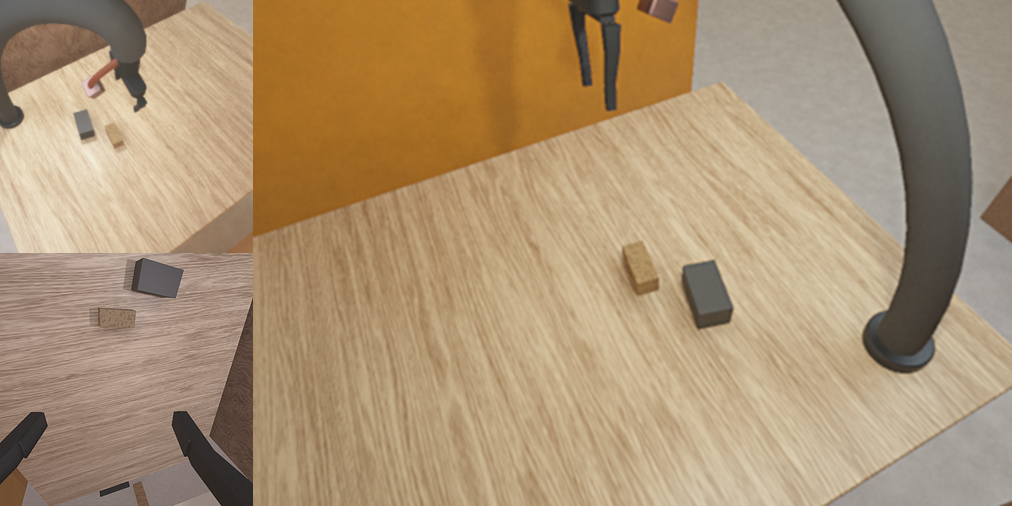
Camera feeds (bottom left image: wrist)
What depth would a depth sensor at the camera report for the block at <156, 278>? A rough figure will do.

29 centimetres

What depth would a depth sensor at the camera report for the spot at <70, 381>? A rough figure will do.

39 centimetres

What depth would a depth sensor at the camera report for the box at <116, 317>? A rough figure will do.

31 centimetres

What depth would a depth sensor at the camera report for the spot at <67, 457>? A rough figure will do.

53 centimetres

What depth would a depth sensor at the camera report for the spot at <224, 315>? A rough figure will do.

42 centimetres

